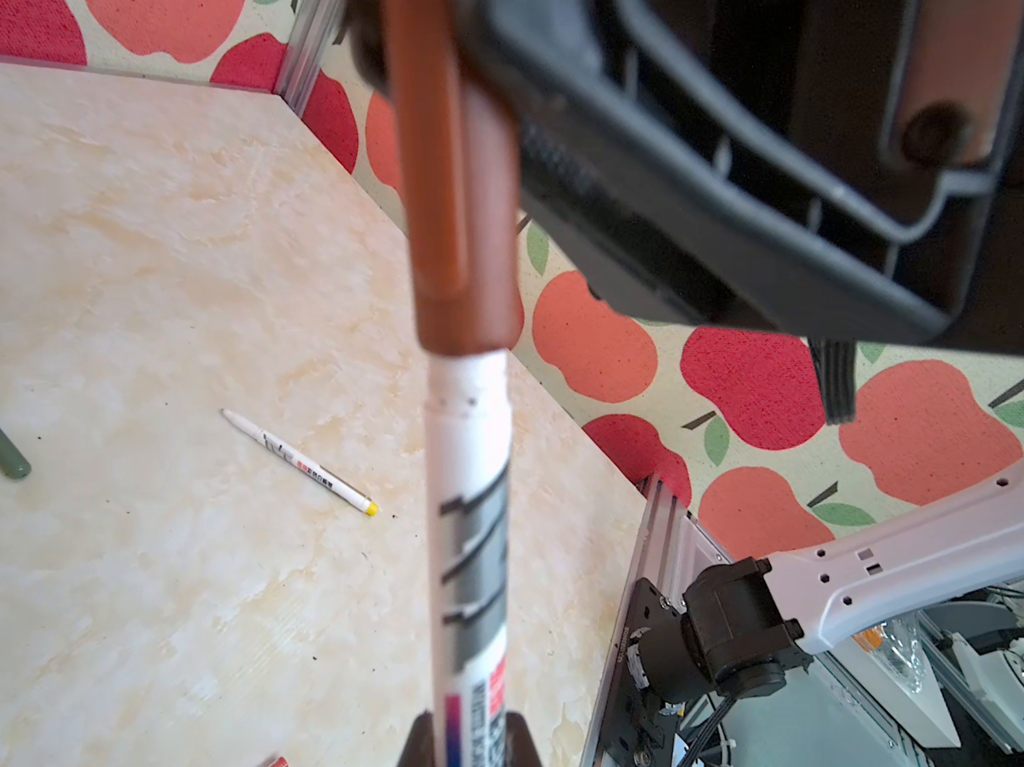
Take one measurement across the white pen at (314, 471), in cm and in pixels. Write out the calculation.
Real size ≈ 13.3 cm
Edge pixels: (221, 409), (377, 513)
Size in the image = √((377 − 221)² + (513 − 409)²) = 187 px
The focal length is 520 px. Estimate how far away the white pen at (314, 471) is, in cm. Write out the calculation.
Depth = focal length × real size ÷ size in the image = 520 × 13.3 ÷ 187 = 37.0 cm
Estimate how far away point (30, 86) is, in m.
0.43
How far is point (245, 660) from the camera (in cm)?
29.4
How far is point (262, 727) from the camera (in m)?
0.28
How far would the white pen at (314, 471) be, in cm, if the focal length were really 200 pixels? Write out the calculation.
Depth = focal length × real size ÷ size in the image = 200 × 13.3 ÷ 187 = 14.2 cm
